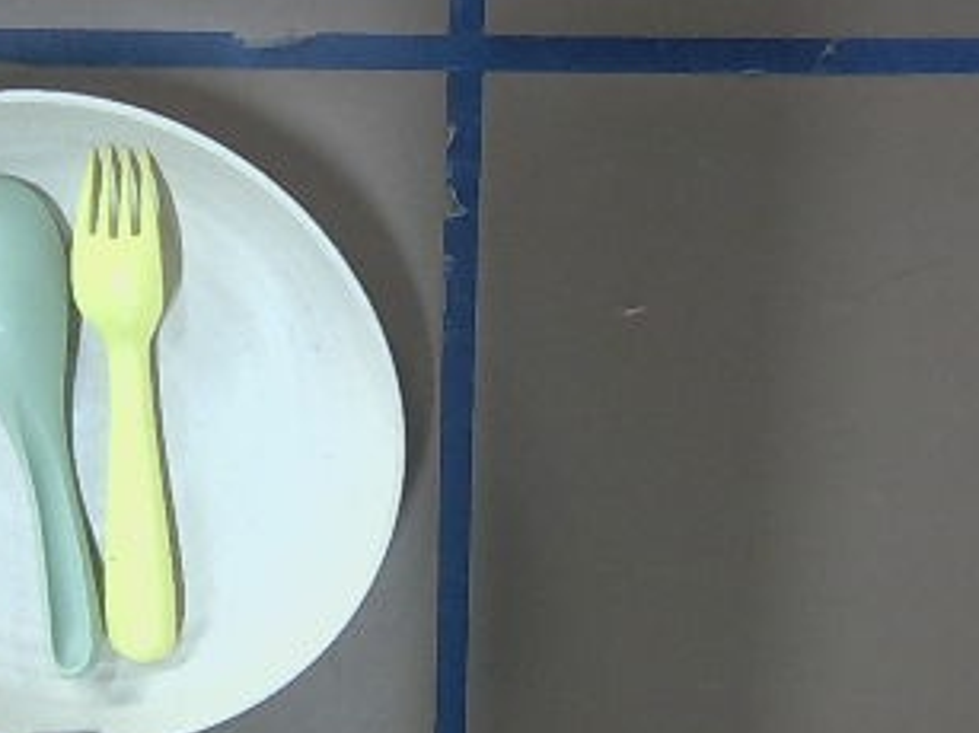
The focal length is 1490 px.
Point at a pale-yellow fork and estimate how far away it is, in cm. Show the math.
Pixel: (135, 438)
Endpoints: (112, 147), (134, 657)
Size in pixels = √((134 - 112)² + (657 - 147)²) = 510 px
Real size ≈ 15.2 cm
Depth = focal length · real size / size in pixels = 1490 · 15.2 / 510 = 44.4 cm
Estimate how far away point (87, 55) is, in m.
0.408
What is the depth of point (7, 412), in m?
0.426
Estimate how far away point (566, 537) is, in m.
0.457
